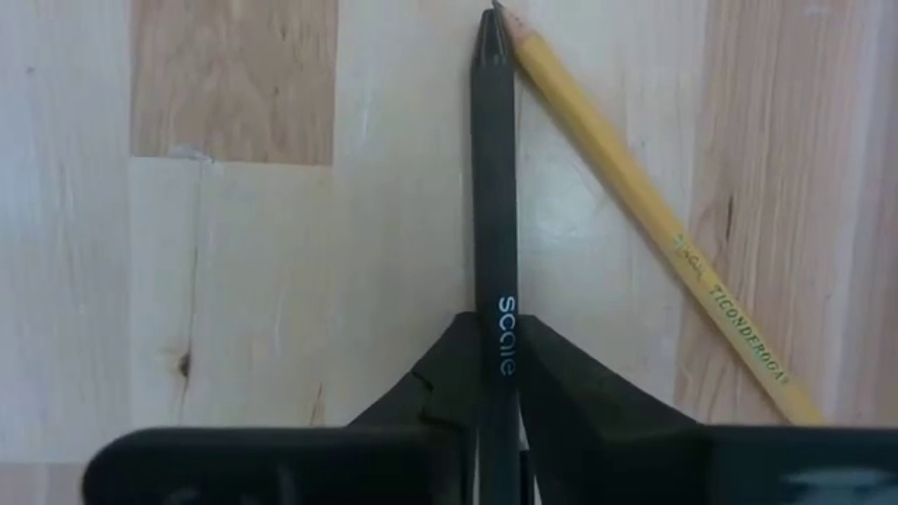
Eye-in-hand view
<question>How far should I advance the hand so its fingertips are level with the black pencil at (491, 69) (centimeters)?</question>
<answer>0.6 cm</answer>
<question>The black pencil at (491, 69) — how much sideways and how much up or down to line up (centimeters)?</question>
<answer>Left: 0.2 cm / up: 5.9 cm</answer>
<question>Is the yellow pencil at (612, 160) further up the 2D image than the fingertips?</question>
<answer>Yes</answer>
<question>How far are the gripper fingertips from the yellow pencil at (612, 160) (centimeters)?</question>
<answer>4.8 cm</answer>
